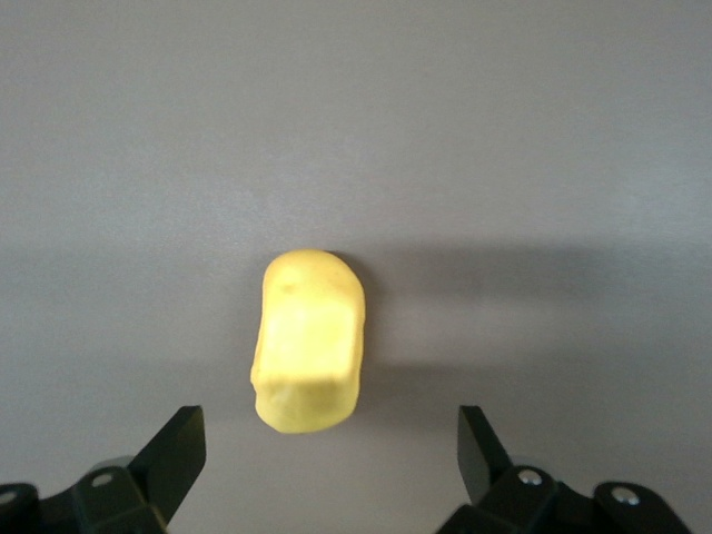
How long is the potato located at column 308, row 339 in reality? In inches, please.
3.2

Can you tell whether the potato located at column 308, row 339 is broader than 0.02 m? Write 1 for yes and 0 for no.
1

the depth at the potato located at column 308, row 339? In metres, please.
0.188

